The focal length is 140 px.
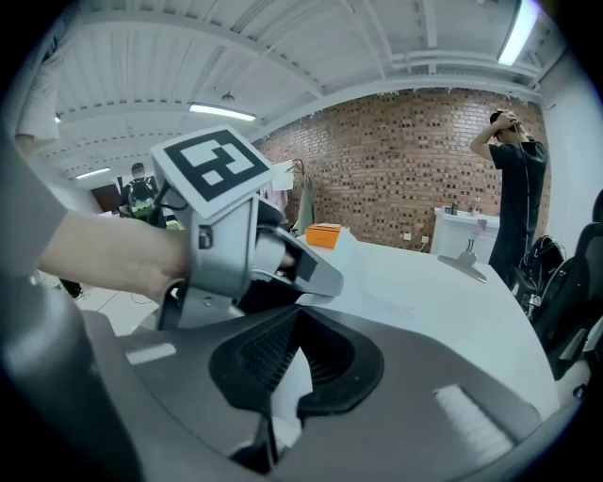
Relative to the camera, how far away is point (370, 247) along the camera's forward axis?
1.675 feet

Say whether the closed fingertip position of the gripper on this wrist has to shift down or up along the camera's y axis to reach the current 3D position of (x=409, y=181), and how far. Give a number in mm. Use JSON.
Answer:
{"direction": "up", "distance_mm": 747}

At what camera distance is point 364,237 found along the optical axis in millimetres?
2121

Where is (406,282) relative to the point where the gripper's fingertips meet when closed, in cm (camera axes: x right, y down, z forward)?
(25.8, 6.2, 18.1)

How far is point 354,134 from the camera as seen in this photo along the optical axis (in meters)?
1.760

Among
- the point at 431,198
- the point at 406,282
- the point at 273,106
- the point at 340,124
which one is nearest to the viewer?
the point at 406,282

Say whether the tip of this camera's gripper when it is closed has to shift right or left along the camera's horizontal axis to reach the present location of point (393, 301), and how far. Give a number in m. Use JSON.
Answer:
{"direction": "right", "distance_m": 0.190}

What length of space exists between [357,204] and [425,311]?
2.050 metres

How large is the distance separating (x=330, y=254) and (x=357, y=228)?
1.859 m

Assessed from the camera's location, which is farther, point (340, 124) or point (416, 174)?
point (340, 124)

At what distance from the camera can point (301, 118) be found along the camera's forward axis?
7.207ft

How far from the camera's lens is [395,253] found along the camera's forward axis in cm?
44.0

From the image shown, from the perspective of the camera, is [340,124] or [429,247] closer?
[429,247]

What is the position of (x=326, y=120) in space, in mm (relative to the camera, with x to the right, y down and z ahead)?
(400, -1893, 1942)

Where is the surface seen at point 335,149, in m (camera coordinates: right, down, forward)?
(0.533, -1.358, 2.014)

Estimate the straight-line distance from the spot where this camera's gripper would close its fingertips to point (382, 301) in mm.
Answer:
234

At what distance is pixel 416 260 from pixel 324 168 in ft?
7.268

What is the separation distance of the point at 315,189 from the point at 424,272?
2349mm

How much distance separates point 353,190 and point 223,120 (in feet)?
10.819

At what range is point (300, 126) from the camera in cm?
227.2

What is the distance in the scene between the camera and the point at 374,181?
5.914ft

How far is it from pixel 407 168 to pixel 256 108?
9.880ft

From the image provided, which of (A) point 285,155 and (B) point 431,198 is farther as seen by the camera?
(A) point 285,155

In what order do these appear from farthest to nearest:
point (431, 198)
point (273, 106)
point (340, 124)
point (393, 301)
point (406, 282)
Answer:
point (273, 106)
point (340, 124)
point (431, 198)
point (406, 282)
point (393, 301)

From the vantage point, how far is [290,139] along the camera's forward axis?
8.168 feet

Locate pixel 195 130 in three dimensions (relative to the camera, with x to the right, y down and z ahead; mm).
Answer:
(-2701, -2659, 2598)

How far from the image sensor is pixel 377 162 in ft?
5.575
